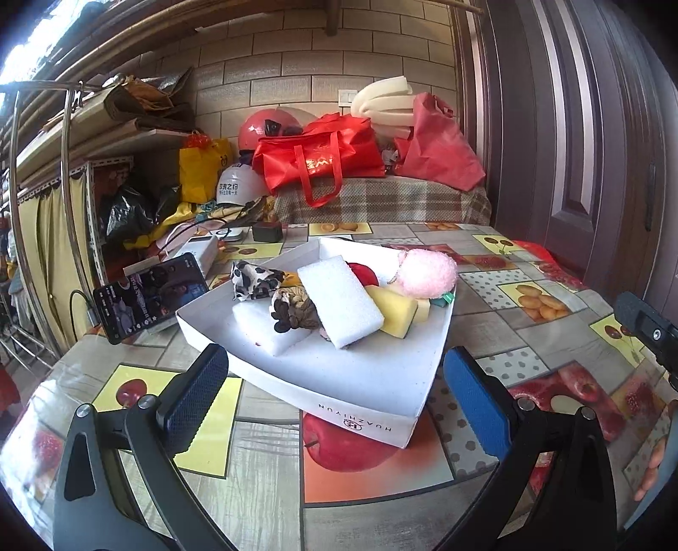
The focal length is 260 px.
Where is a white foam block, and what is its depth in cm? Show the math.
Position in the image: (349, 316)
Edges: (316, 310), (363, 287)
Span in pixels = sqrt((363 - 316)^2 + (310 - 287)^2) = 52 px
Physical span: about 5.0 cm
Distance = focal length * physical span / span in pixels = 260 * 5.0 / 52 = 25.0 cm
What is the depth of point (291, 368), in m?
0.231
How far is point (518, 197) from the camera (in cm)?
76.1
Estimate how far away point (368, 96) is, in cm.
73.7
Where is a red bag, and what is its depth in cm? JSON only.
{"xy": [337, 146], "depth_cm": 71.3}
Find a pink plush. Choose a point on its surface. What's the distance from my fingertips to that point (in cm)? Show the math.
Where the fingertips would meet: pixel (335, 345), depth: about 13.1 cm
Pink plush: pixel (427, 274), depth: about 28.8 cm
Ahead = object depth - fingertip depth = 28.8 - 13.1 = 15.7 cm
Right of the fingertips: about 10.6 cm
Down from the fingertips: about -3.8 cm
Distance = sqrt(ahead^2 + right^2 + down^2) = sqrt(15.7^2 + 10.6^2 + (-3.8)^2) = 19.3 cm
